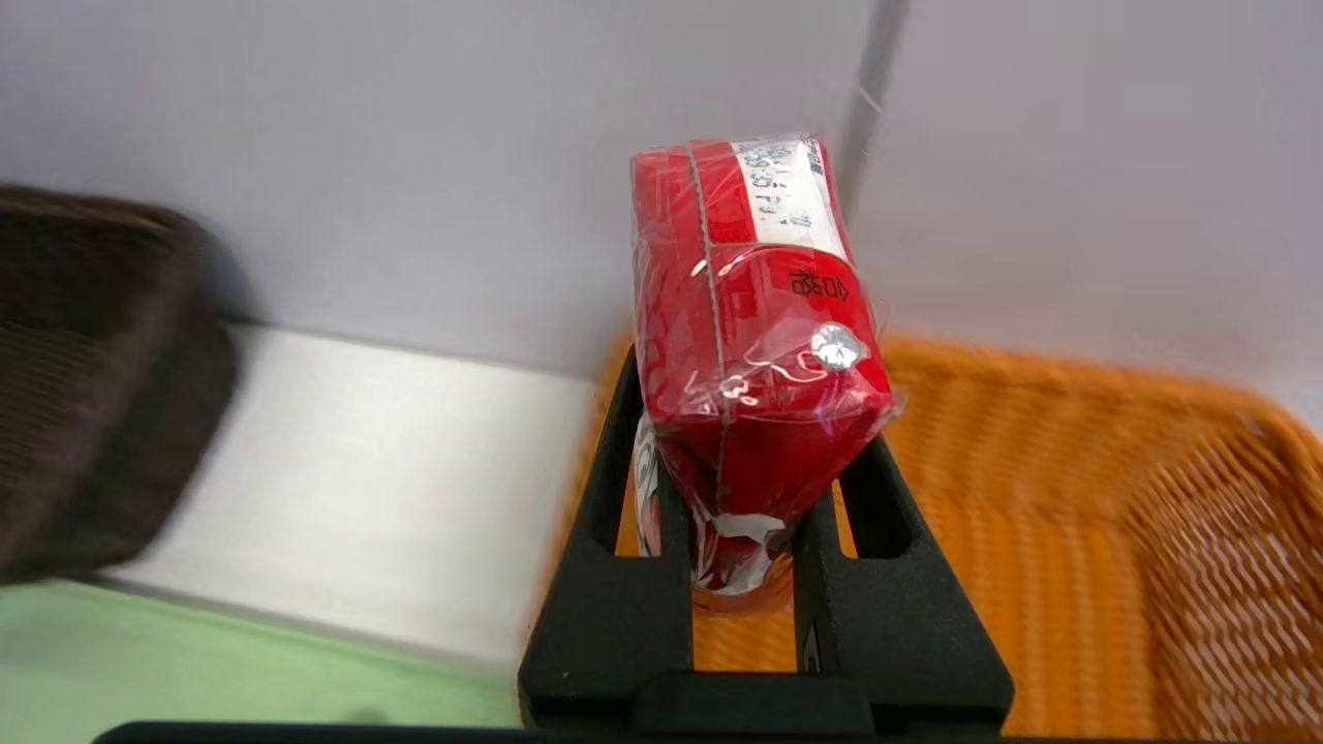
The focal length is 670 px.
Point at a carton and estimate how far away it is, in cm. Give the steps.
Position in the image: (749, 330)
Edges: (641, 386), (872, 323)
Span in pixels = √((872 − 641)² + (386 − 323)²) = 239 px
Real span ≈ 2.6 cm
Depth = focal length × real span ÷ span in pixels = 670 × 2.6 ÷ 239 = 7.3 cm
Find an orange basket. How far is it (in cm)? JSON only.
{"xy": [1137, 537], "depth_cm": 32.8}
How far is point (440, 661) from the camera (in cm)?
31.6
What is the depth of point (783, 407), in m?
0.067
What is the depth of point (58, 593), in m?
0.337
